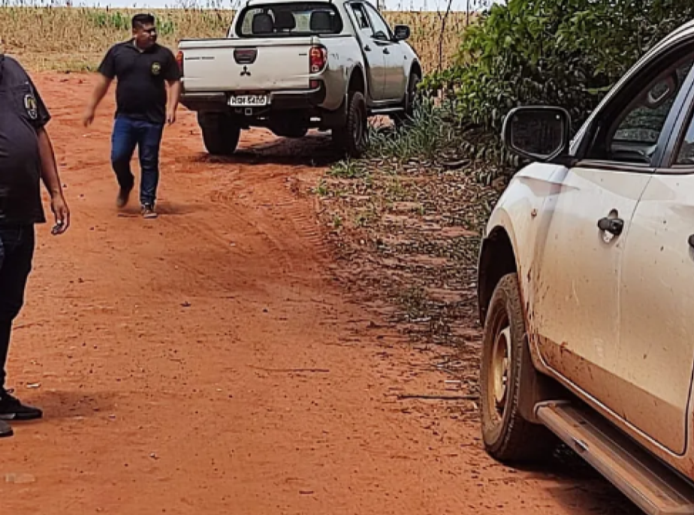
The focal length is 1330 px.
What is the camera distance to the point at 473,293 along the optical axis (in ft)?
32.4

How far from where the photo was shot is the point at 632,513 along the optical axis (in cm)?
534

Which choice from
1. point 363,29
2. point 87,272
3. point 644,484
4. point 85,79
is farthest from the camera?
point 85,79

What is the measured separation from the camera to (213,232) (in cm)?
1191

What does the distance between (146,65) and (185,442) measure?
268 inches

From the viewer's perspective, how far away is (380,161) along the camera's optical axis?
53.1ft

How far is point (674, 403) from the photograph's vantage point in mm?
3924

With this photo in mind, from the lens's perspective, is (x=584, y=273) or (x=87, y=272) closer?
(x=584, y=273)

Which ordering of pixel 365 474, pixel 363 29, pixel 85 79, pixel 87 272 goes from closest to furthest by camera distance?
pixel 365 474
pixel 87 272
pixel 363 29
pixel 85 79

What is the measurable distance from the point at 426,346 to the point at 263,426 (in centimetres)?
210

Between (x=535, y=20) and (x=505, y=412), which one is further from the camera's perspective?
(x=535, y=20)

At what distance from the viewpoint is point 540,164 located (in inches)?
222

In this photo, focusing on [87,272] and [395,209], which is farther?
[395,209]

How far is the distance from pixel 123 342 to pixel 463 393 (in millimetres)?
2142

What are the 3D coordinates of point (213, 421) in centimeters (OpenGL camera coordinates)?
(-64, -78, -635)

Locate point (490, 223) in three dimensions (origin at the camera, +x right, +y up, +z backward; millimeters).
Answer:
(661, 157, -6156)

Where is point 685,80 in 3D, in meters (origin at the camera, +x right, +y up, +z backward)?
(1.14, 0.60, -4.56)

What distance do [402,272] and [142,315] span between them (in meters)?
2.58

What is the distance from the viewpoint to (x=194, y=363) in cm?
749

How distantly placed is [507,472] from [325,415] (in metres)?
1.11

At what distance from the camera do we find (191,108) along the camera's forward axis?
16.0m

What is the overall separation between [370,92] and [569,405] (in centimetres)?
1225

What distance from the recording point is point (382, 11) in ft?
105
